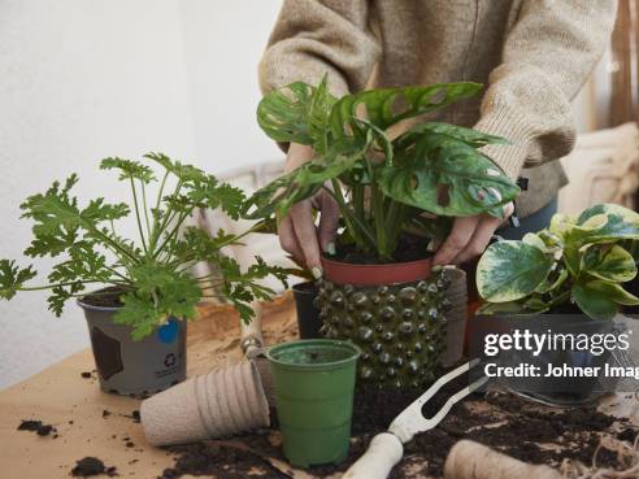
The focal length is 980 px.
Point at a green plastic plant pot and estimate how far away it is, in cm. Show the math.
Location: (314, 399)
Edge pixels: (313, 339), (316, 464)
Size in pixels = sqrt((316 - 313)**2 + (464 - 339)**2) = 125 px
Physical size ~ 11.5 cm
Distance = focal length * physical size / size in pixels = 980 * 11.5 / 125 = 90.2 cm
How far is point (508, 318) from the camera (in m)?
1.038
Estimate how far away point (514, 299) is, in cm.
102.8
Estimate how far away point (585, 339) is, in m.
1.023
